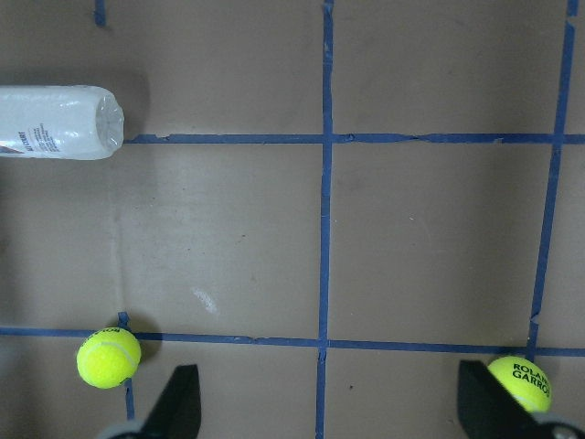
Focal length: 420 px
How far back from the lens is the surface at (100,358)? 463 mm
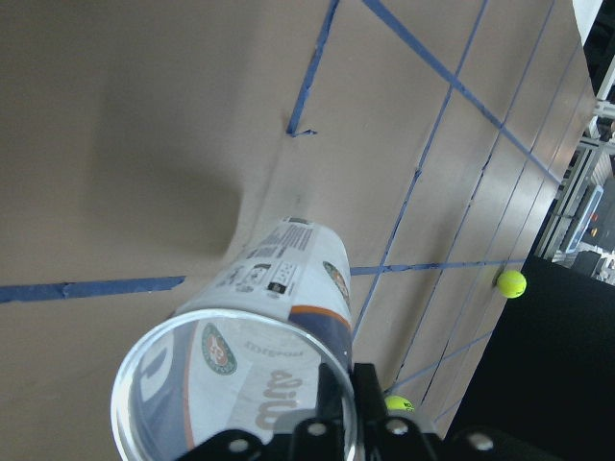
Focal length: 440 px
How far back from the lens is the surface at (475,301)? 1027 mm
